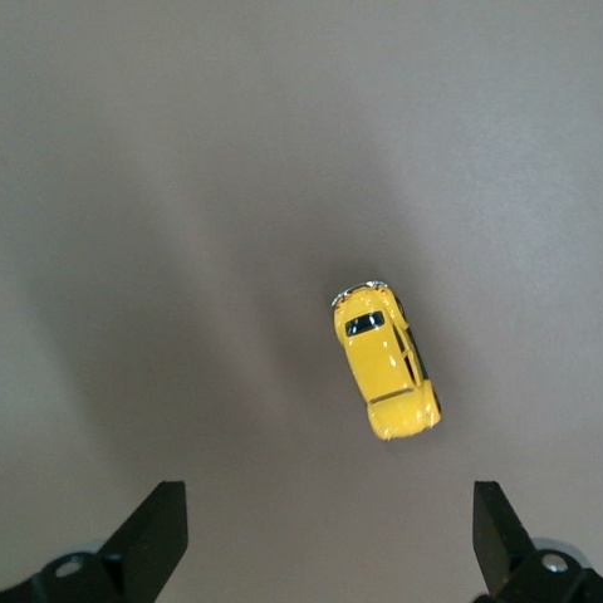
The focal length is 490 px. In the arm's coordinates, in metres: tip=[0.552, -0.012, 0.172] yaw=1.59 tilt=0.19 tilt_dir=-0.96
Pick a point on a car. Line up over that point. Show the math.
Car: pixel (373, 332)
Spot straight below the gripper: (383, 361)
Gap right in the image ≈ -0.006 m
Gap up in the image ≈ 0.017 m
Image right, in the arm's axes = (cos(yaw), sin(yaw)) = (cos(1.59), sin(1.59)) = (-0.019, 1.000)
Image up, in the arm's axes = (-sin(yaw), cos(yaw)) = (-1.000, -0.019)
Move = gap right * image right + gap up * image up = -0.006 * (-0.019, 1.000) + 0.017 * (-1.000, -0.019) = (-0.017, -0.006) m
Target = tip + move = (0.552, -0.012) + (-0.017, -0.006) = (0.535, -0.018) m
Length of the move = sqrt((-0.017)^2 + (-0.006)^2) = 0.018 m
Lined up before the move (within 0.02 m)? 0.018 < 0.02, so yes
